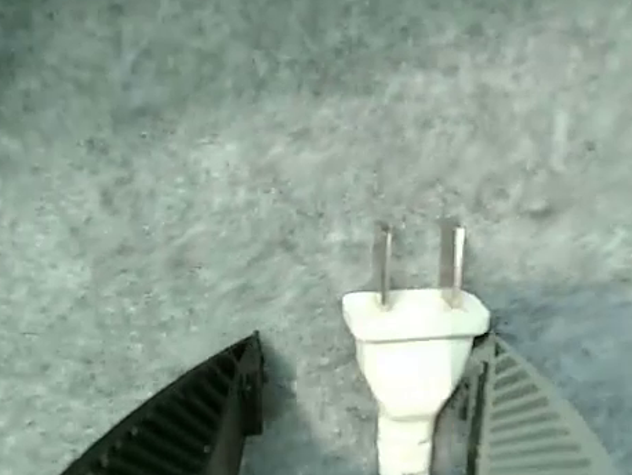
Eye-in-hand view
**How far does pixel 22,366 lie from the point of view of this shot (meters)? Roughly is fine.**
Approximately 0.12 m.

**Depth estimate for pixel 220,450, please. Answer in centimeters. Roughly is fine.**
Approximately 10 cm.

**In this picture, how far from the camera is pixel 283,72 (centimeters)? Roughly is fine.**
Approximately 11 cm.

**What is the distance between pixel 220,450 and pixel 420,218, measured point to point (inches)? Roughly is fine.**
Approximately 2 in.

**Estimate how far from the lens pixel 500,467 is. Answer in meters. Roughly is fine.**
Approximately 0.09 m.

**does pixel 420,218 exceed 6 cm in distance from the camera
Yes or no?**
Yes.

